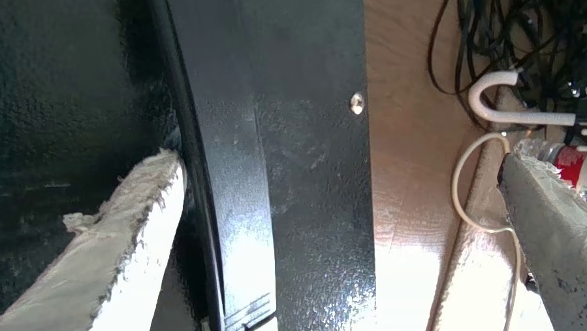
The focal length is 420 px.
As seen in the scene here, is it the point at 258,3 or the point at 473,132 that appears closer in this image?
the point at 258,3

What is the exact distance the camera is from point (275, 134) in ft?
0.516

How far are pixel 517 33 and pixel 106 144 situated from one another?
54.6 centimetres

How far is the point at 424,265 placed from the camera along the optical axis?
0.515 meters

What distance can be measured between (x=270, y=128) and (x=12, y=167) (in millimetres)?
80

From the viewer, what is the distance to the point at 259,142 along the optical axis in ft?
0.431

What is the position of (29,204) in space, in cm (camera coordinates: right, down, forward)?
(-6.4, 1.0, 10.4)

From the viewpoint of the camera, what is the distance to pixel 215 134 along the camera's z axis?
4.66 inches

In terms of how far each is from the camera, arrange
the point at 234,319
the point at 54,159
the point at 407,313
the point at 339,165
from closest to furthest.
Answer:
1. the point at 54,159
2. the point at 234,319
3. the point at 339,165
4. the point at 407,313

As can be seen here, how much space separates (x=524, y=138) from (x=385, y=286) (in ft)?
1.017

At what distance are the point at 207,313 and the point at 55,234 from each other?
0.192 feet

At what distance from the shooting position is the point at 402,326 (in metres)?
0.502

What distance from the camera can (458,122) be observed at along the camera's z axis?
19.76 inches

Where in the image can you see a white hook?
(525,118)

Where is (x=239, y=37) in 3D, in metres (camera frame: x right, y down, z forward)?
(-0.015, -0.036, 0.122)

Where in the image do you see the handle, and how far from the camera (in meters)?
[229, 170], 0.124 meters

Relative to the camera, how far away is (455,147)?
20.03 inches

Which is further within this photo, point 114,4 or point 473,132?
point 473,132

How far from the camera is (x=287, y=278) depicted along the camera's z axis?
168mm
